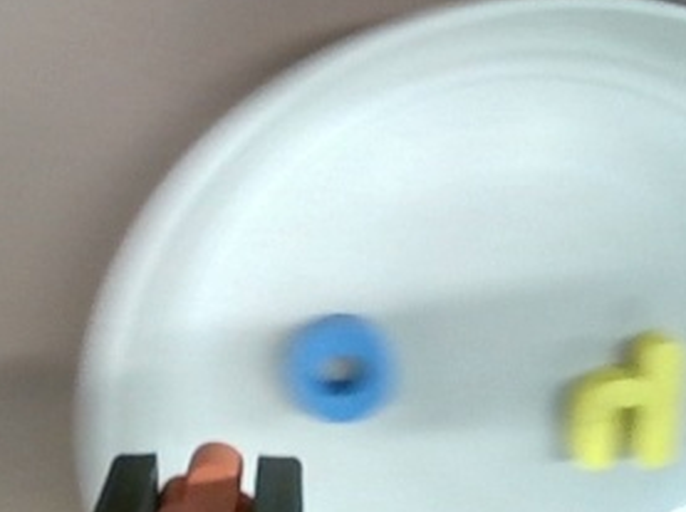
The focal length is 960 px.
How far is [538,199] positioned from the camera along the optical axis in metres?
0.220

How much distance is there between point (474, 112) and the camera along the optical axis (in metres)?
0.210

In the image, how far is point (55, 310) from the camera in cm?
22.8

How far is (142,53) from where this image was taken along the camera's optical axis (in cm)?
20.9

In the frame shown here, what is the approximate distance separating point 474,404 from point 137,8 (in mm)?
122

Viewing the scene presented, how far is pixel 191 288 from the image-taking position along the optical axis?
0.703ft

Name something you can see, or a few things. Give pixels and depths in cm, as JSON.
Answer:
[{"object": "beige plate", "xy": [518, 142], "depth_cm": 21.4}]

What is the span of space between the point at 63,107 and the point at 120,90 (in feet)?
0.045

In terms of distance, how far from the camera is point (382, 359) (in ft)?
0.744

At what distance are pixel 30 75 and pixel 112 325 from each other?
59 millimetres

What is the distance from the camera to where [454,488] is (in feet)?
0.796

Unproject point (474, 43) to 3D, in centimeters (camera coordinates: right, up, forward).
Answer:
(2.7, 4.4, 19.9)

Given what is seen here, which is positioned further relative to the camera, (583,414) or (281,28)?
(583,414)

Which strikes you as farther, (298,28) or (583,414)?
(583,414)

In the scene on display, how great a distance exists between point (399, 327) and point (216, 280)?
0.146 ft

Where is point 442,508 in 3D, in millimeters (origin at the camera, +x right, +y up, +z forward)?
(24, -62, 244)

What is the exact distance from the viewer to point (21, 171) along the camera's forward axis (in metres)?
0.216
